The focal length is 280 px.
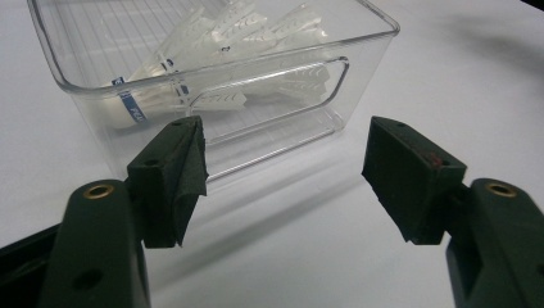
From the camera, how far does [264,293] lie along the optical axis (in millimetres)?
132

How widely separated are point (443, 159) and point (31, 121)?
214mm

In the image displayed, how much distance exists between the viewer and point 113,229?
0.198ft

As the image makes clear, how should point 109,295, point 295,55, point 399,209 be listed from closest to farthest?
point 109,295, point 399,209, point 295,55

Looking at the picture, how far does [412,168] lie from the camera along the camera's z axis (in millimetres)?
82

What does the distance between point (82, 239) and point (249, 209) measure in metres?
0.10

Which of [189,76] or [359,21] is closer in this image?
[189,76]

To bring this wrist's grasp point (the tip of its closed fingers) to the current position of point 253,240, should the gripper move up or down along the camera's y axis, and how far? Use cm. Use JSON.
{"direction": "down", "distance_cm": 5.0}

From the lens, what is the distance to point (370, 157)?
0.11 m

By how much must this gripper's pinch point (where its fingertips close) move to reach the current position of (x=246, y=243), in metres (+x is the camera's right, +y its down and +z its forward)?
(-0.018, 0.051, 0.037)

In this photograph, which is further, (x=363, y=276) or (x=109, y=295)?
(x=363, y=276)

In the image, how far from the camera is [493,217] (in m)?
0.06

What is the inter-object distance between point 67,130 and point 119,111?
0.10 meters

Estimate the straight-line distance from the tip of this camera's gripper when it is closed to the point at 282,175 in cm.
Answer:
6.9

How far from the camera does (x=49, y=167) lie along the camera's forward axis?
0.495 feet

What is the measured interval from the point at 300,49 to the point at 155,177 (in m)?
0.08

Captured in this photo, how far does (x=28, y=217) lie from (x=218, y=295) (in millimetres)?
99

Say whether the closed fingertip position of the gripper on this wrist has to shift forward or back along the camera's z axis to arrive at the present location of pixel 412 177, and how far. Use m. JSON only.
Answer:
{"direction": "back", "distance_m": 0.025}

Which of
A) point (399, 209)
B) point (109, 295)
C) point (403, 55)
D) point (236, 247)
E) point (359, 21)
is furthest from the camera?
point (403, 55)

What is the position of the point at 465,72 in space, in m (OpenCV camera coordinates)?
(0.208, -0.088, 0.298)

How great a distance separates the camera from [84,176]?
0.15 meters

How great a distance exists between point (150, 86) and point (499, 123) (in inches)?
11.50

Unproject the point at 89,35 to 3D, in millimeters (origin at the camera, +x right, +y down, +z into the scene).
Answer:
(-149, -97, 225)

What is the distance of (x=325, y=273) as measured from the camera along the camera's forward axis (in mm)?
142

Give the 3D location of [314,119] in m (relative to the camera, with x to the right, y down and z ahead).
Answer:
(0.032, -0.026, 0.210)

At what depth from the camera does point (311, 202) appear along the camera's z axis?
0.547 feet

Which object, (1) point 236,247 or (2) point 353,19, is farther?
(2) point 353,19
